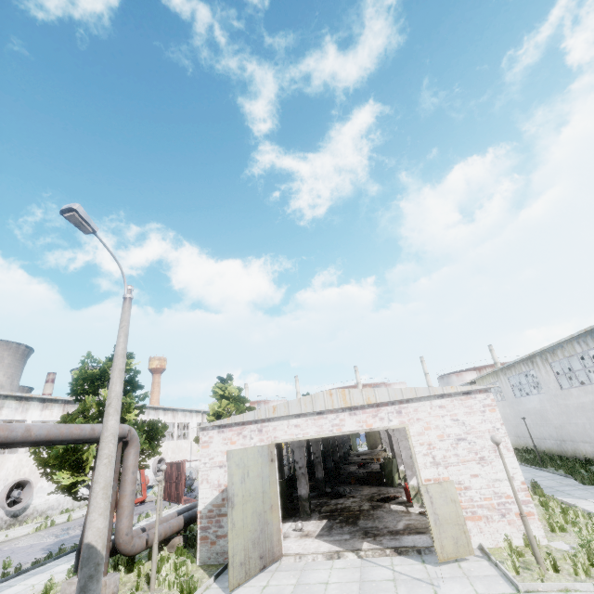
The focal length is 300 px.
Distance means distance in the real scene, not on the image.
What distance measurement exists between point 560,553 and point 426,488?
4.06m

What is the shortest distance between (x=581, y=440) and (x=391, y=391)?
20.2 meters

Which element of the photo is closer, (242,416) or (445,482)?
(445,482)

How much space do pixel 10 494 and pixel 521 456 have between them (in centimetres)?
4132

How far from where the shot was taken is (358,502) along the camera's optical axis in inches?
698

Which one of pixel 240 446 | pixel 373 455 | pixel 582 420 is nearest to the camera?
pixel 240 446

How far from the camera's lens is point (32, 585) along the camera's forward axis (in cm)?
1104

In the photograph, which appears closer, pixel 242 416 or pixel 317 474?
pixel 242 416

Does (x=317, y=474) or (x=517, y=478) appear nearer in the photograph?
(x=517, y=478)

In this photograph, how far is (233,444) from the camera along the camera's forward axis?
13188mm

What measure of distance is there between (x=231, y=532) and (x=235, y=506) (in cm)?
70

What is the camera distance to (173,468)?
89.9 ft

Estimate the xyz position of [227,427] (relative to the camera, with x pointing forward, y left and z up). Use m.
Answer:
(13.52, 3.15, -5.94)

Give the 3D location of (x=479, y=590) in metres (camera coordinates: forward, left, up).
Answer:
(7.71, -4.74, -7.63)

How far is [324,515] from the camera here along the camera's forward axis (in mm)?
15945

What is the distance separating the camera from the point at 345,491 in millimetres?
20594

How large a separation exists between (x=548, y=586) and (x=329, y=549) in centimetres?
679

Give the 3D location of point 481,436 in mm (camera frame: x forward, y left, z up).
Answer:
(11281, -6998, -5306)

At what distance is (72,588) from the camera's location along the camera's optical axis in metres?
9.90

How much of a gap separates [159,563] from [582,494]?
64.7 feet

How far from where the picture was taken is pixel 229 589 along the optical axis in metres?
9.02

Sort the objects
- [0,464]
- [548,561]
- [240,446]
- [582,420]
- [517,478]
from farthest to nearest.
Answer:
[0,464] > [582,420] > [240,446] > [517,478] > [548,561]

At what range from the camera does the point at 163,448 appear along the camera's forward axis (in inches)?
1652
